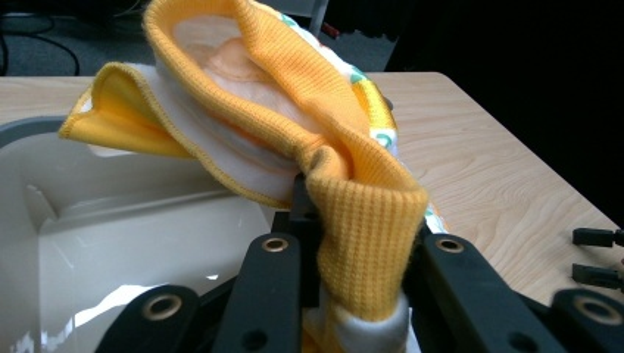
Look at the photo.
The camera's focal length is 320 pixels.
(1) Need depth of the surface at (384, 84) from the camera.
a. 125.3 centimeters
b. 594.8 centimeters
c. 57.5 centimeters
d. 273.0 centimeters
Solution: c. 57.5 centimeters
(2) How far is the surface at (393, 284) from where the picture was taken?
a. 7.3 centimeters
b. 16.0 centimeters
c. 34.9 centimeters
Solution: a. 7.3 centimeters
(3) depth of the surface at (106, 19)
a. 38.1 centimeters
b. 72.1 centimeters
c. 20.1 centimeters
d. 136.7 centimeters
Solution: d. 136.7 centimeters
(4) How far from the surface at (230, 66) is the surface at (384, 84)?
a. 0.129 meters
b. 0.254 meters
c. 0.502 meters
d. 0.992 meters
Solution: c. 0.502 meters
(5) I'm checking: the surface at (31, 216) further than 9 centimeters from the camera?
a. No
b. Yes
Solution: b. Yes
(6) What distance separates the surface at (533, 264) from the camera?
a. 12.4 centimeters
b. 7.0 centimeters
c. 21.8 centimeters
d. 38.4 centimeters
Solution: d. 38.4 centimeters
